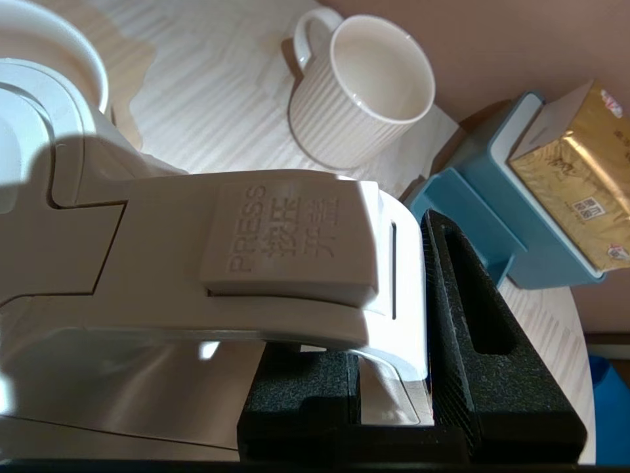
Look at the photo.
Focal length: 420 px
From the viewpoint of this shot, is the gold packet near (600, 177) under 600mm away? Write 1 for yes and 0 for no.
1

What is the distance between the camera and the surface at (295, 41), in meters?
Around 0.343m

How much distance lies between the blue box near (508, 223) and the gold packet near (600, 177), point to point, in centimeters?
Around 9.0cm

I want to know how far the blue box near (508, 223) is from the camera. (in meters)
Around 0.375m

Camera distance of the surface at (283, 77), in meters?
Around 0.358m

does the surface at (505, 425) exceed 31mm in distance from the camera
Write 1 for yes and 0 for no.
1

